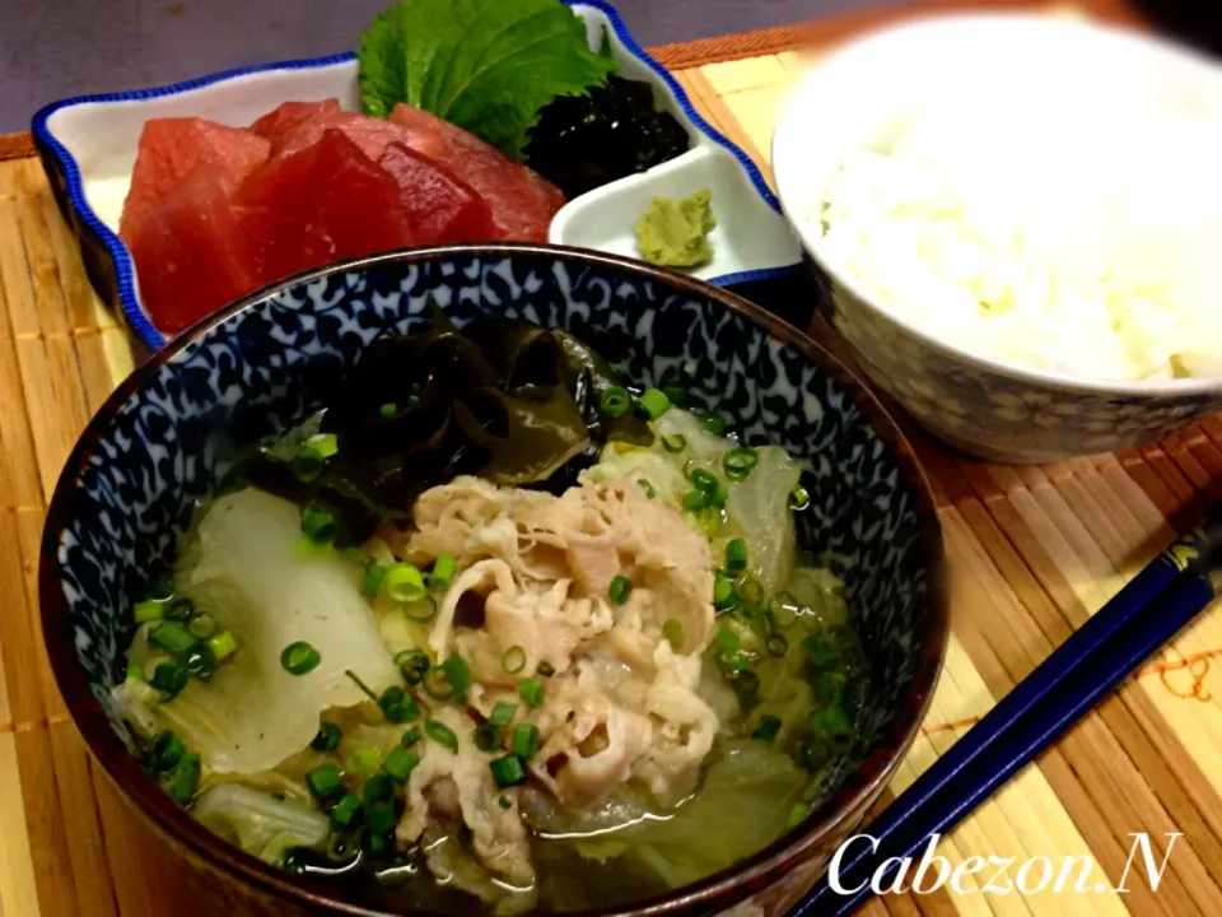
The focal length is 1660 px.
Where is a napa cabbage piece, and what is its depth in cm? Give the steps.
Pixel: (262, 625)
Edge pixels: (237, 773), (290, 503)
Size in pixels = √((290 - 237)² + (773 - 503)²) = 275 px
Actual size ≈ 4.6 cm
Depth = focal length × actual size / size in pixels = 1660 × 4.6 / 275 = 27.8 cm
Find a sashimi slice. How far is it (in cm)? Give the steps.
Pixel: (321, 208)
Edge pixels: (243, 220), (401, 195)
Size in pixels = √((401 - 243)² + (220 - 195)²) = 160 px
Actual size ≈ 3.4 cm
Depth = focal length × actual size / size in pixels = 1660 × 3.4 / 160 = 35.3 cm
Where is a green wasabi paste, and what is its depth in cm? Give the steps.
Pixel: (677, 231)
Edge pixels: (642, 255), (712, 208)
Size in pixels = √((712 - 642)² + (255 - 208)²) = 84 px
Actual size ≈ 2.0 cm
Depth = focal length × actual size / size in pixels = 1660 × 2.0 / 84 = 39.5 cm
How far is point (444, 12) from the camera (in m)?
0.422
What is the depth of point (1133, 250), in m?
0.356
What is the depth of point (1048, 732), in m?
0.298
